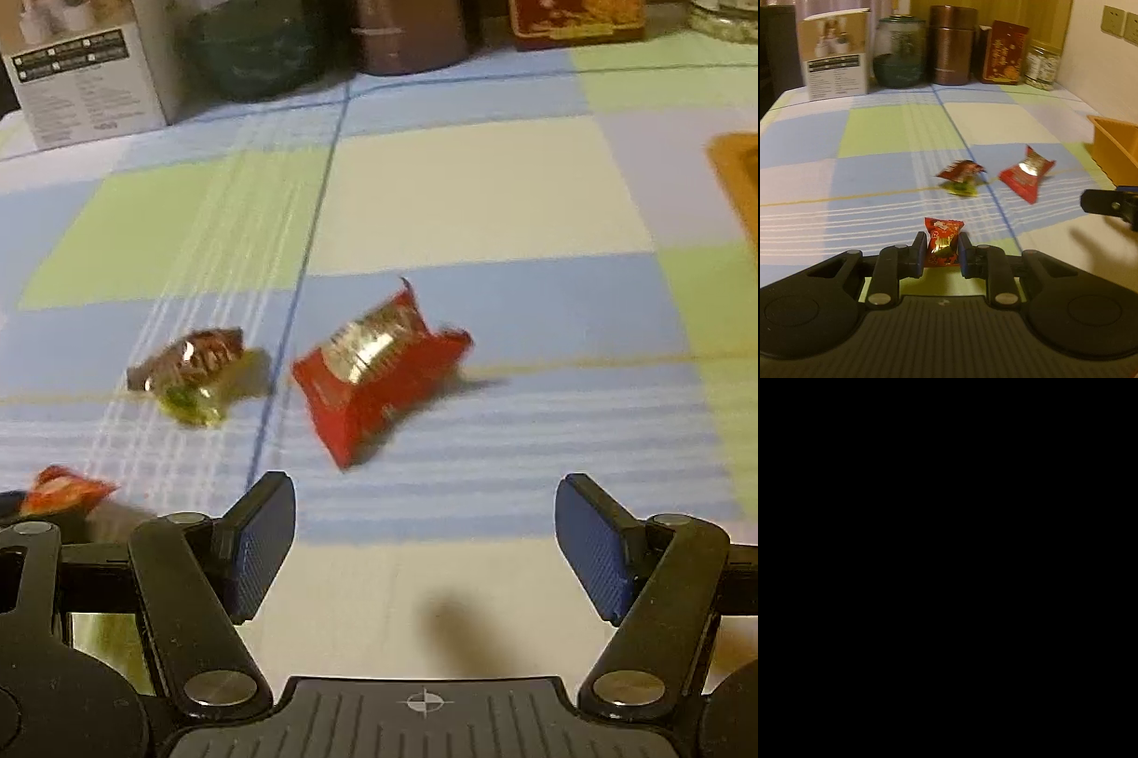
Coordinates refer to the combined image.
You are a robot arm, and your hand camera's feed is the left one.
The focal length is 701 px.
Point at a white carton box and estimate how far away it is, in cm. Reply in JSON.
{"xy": [91, 22], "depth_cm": 45.2}
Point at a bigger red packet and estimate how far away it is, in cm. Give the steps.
Pixel: (375, 384)
Edges: (312, 422), (439, 330)
Span in the image = √((439 − 312)² + (422 − 330)²) = 157 px
Real span ≈ 6.0 cm
Distance from the camera = focal length × real span ÷ span in the image = 701 × 6.0 ÷ 157 = 26.8 cm
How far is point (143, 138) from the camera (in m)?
0.508
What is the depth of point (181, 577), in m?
0.078
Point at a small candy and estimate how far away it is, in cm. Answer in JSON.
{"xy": [197, 373], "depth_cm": 27.9}
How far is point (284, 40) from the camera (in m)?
0.492
